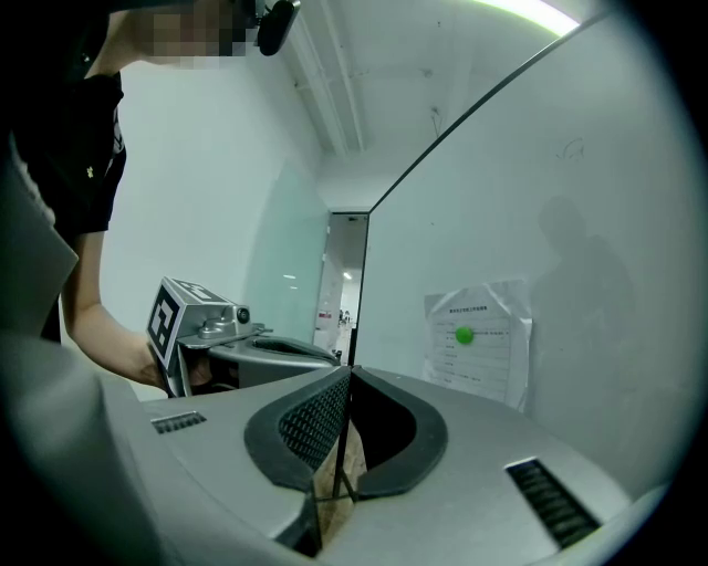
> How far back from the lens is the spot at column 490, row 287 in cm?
It's roughly 22.3cm from the lens.
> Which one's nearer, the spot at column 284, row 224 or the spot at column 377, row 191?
The spot at column 284, row 224 is in front.
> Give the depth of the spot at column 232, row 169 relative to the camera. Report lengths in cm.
Somewhere near 85.7cm.
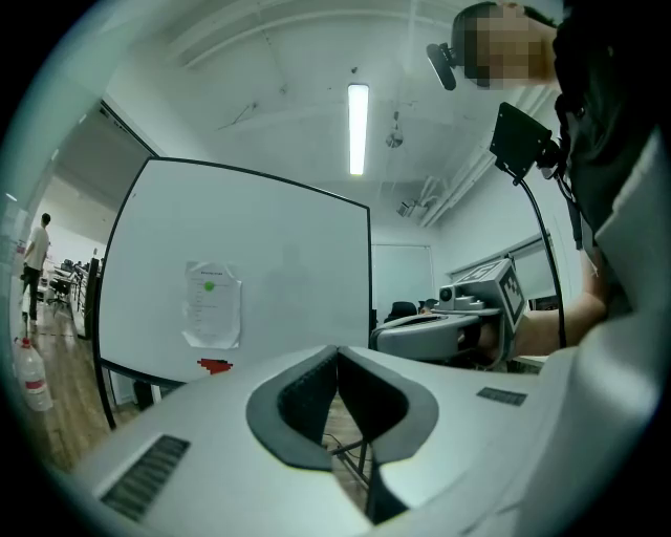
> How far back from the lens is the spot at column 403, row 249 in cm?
It's roughly 309.7cm from the lens.
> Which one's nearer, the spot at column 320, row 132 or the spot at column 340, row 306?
The spot at column 340, row 306 is in front.
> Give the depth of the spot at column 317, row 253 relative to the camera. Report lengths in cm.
Somewhere near 66.9cm.
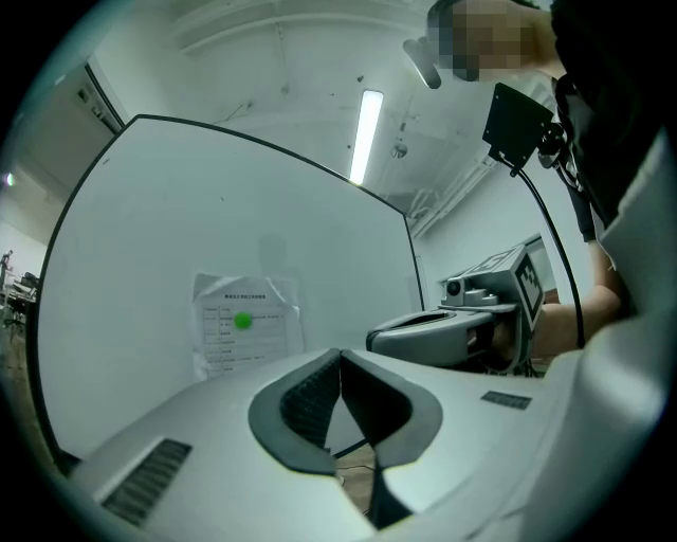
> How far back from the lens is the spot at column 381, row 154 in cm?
It's roughly 216.4cm from the lens.
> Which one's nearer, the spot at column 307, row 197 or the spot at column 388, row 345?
The spot at column 388, row 345 is in front.
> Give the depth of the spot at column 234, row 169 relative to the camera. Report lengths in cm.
Somewhere near 32.6cm.
